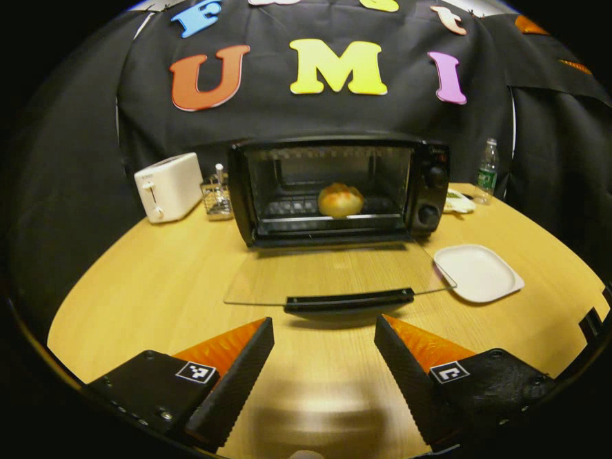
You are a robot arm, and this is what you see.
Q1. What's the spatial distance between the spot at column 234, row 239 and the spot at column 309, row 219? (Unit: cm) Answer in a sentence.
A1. Measured point to point, the spot at column 234, row 239 and the spot at column 309, row 219 are 15.3 centimetres apart.

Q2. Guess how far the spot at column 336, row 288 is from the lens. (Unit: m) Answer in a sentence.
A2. The spot at column 336, row 288 is at a depth of 0.269 metres.

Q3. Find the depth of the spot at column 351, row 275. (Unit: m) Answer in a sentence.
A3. The spot at column 351, row 275 is at a depth of 0.289 metres.

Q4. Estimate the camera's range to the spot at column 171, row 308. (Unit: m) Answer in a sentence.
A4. The spot at column 171, row 308 is at a depth of 0.242 metres.

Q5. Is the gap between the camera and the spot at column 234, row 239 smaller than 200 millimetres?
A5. nope

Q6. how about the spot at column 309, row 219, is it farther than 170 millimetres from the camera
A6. yep

